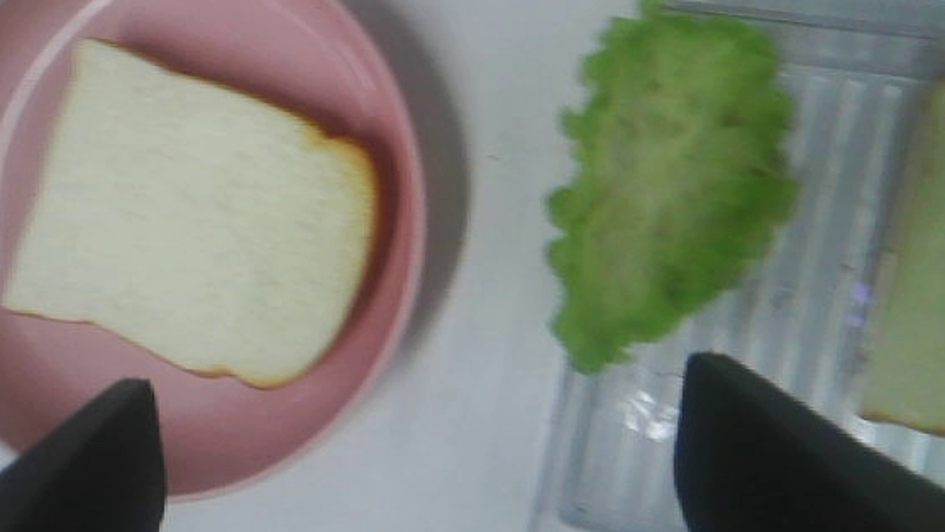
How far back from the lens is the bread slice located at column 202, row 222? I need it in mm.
303 mm.

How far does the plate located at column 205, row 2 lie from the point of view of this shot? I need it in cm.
Around 31.6 cm.

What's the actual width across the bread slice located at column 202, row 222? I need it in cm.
Maybe 12.8 cm.

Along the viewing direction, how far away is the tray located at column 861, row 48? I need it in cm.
I'd estimate 27.6 cm.

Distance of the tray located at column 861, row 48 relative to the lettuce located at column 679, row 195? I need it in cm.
Best guess: 7.8 cm.

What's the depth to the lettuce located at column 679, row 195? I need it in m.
The camera is 0.266 m from the lettuce located at column 679, row 195.

